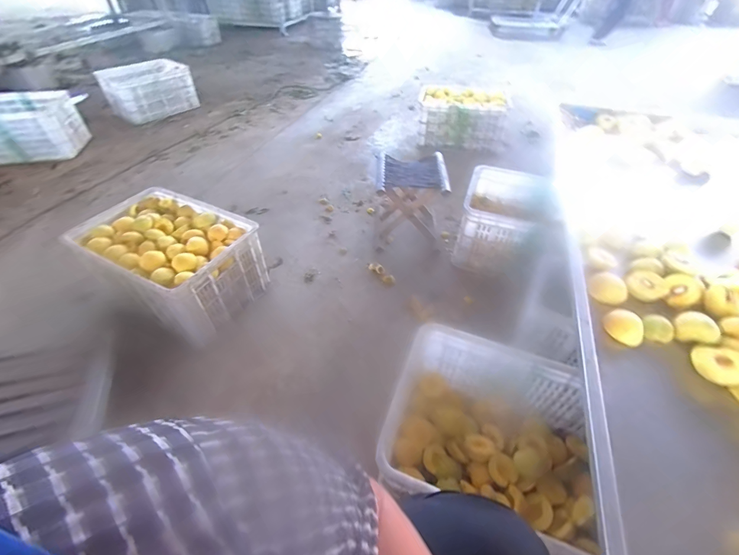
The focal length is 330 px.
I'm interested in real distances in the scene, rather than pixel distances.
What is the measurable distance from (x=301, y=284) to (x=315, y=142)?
1.388 meters

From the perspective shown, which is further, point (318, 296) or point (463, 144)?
point (463, 144)

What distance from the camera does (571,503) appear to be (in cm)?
76.3

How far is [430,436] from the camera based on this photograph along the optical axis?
2.672 ft

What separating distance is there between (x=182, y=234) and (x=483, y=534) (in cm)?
114.7

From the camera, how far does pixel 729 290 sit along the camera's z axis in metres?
0.694

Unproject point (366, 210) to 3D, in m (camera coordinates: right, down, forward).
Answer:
(-0.014, -0.346, 1.722)

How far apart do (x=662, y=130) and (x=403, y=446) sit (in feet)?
5.308

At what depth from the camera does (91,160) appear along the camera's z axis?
6.777 ft

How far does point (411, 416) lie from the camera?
856mm

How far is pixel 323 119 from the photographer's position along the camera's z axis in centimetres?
255.1

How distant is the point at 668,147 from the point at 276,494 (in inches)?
69.60

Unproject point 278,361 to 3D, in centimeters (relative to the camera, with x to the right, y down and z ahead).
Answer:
(-29.4, 27.1, 108.5)

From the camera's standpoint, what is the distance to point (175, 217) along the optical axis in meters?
1.239

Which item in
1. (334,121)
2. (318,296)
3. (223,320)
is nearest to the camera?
(223,320)

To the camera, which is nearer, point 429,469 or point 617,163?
point 429,469

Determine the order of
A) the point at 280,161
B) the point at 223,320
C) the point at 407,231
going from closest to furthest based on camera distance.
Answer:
1. the point at 223,320
2. the point at 407,231
3. the point at 280,161

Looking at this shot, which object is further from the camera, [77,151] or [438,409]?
[77,151]

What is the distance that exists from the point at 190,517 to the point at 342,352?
1.029m

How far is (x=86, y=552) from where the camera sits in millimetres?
127

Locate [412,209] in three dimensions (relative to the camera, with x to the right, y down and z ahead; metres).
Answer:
(0.181, -0.288, 1.410)

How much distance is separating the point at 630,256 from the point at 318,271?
3.342ft

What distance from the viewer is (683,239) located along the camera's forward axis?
100.7 centimetres
